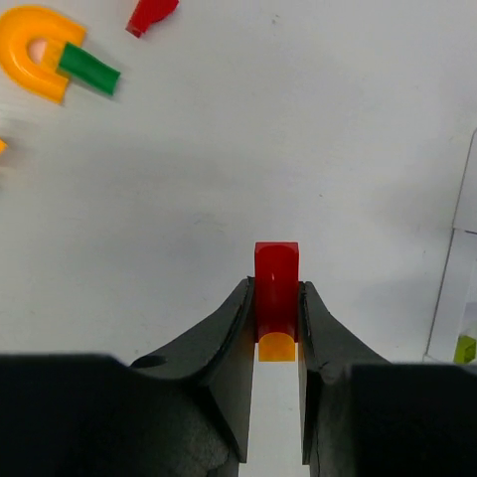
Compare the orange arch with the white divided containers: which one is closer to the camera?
The orange arch
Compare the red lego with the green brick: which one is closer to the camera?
The red lego
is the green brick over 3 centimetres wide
No
